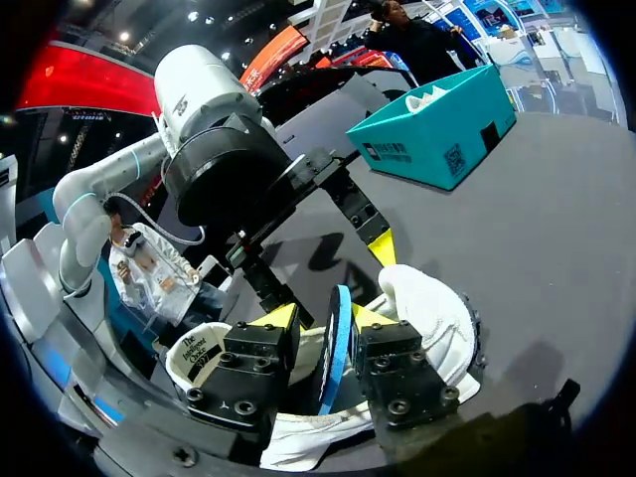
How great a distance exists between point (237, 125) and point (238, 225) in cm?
8.5

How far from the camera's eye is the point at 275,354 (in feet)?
0.242

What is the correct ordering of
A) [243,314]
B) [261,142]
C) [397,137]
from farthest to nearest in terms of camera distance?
[243,314], [397,137], [261,142]

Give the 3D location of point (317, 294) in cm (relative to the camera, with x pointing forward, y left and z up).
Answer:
(33.9, 0.4, -10.8)

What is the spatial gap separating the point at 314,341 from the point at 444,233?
219 mm

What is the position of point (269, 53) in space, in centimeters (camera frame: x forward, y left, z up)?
(376.0, 124.6, 439.2)

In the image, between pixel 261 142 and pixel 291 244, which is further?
pixel 291 244

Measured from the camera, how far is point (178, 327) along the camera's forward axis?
3.818 ft

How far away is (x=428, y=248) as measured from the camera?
0.252 m

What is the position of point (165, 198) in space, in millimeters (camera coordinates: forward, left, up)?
(2328, 2141, 438)

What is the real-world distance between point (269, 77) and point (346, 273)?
5.491 m

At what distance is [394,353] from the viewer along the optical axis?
0.073 metres

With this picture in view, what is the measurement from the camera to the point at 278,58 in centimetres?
386.2

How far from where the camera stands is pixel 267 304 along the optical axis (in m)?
0.175

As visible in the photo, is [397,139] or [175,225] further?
[175,225]

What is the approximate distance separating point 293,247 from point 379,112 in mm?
479

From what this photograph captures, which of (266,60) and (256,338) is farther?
(266,60)

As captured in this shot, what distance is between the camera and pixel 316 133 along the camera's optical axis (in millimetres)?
2334

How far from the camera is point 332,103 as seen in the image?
2.219 metres

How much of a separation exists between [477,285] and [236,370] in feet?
0.712

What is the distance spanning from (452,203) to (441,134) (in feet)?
0.352

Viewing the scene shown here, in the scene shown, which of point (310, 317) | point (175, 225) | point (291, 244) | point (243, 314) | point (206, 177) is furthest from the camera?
point (175, 225)

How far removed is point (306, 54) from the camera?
3.910 meters
